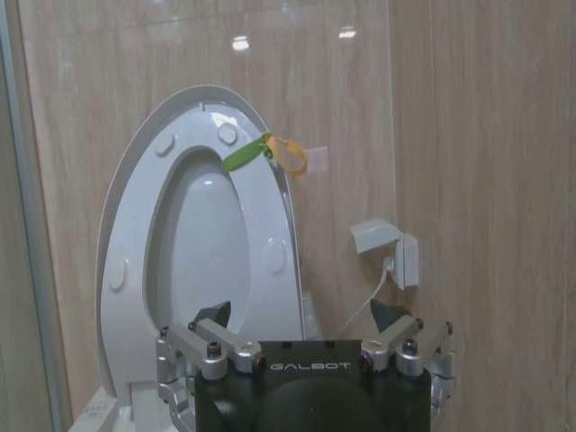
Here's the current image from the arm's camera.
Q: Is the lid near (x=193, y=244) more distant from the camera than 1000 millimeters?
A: No
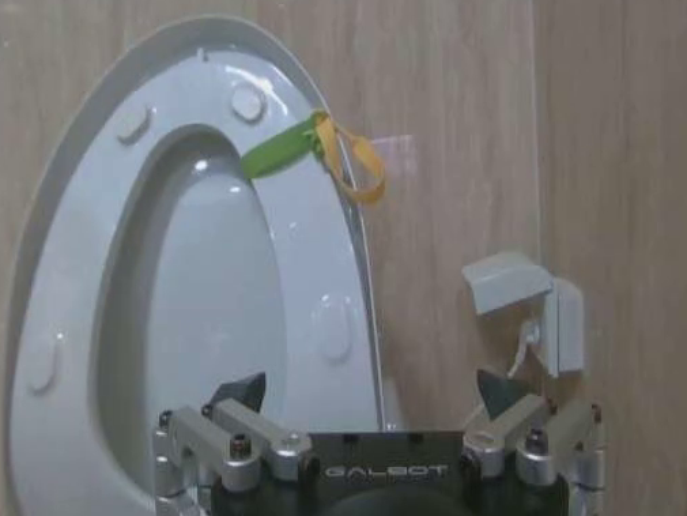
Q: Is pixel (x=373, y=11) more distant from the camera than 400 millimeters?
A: Yes
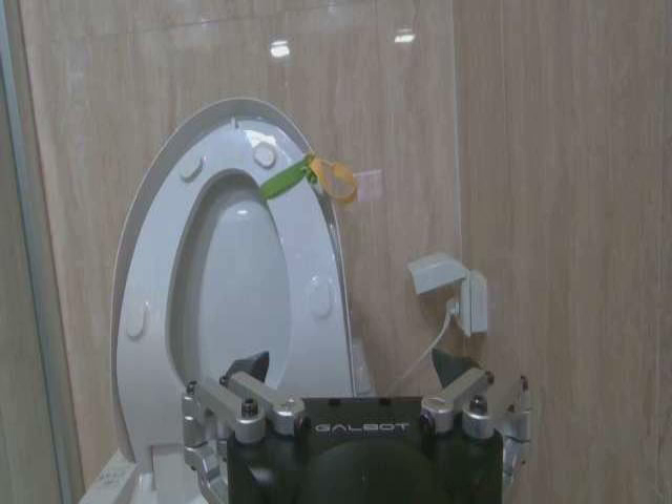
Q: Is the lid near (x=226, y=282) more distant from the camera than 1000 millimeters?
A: No
